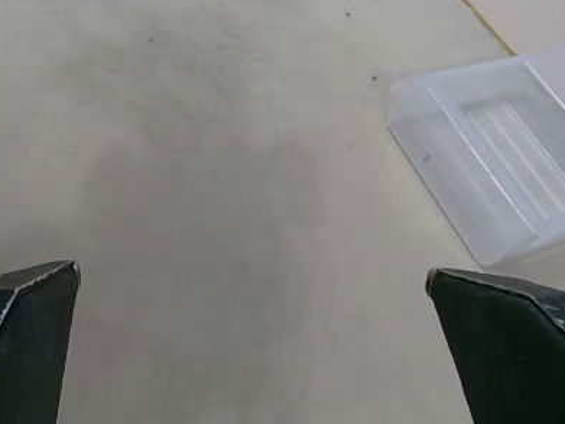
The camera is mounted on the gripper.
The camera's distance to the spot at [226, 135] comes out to 10.9 inches.
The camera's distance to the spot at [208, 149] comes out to 10.6 inches.
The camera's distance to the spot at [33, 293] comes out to 3.0 inches.
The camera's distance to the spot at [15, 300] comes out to 2.8 inches.
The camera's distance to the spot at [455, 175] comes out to 11.6 inches.
